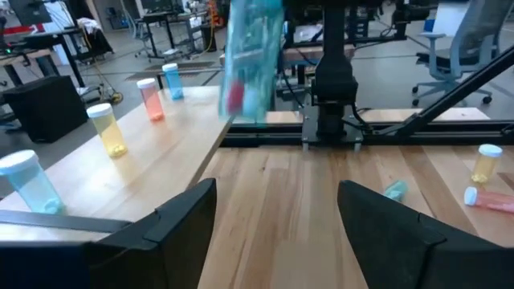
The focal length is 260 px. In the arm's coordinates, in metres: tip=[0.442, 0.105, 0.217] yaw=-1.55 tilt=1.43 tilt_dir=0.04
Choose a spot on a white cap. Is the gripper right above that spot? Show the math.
White cap: pixel (17, 161)
Spot straight below the gripper: below the image
Offset right in the image ~ -0.208 m
Offset up in the image ~ 0.090 m
Image right, in the arm's axes = (cos(yaw), sin(yaw)) = (cos(-1.55), sin(-1.55)) = (0.021, -1.000)
Image up, in the arm's axes = (-sin(yaw), cos(yaw)) = (1.000, 0.021)
Move = offset right * image right + offset up * image up = -0.208 * (0.021, -1.000) + 0.090 * (1.000, 0.021) = (0.086, 0.210) m
Goal = tip + move = (0.442, 0.105) + (0.086, 0.210) = (0.528, 0.315) m
Distance to move = sqrt(0.086**2 + 0.210**2) = 0.227 m
Lined up (within 0.02 m)? 0.227 >= 0.02, so no
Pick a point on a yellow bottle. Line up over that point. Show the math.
Yellow bottle: pixel (100, 113)
Spot straight below the gripper: below the image
Offset right in the image ~ -0.191 m
Offset up in the image ~ 0.186 m
Image right, in the arm's axes = (cos(yaw), sin(yaw)) = (cos(-1.55), sin(-1.55)) = (0.021, -1.000)
Image up, in the arm's axes = (-sin(yaw), cos(yaw)) = (1.000, 0.021)
Move = offset right * image right + offset up * image up = -0.191 * (0.021, -1.000) + 0.186 * (1.000, 0.021) = (0.182, 0.195) m
Goal = tip + move = (0.442, 0.105) + (0.182, 0.195) = (0.624, 0.300) m
Distance to move = sqrt(0.182**2 + 0.195**2) = 0.267 m
Lined up before the move (within 0.02 m)? 0.267 >= 0.02, so no
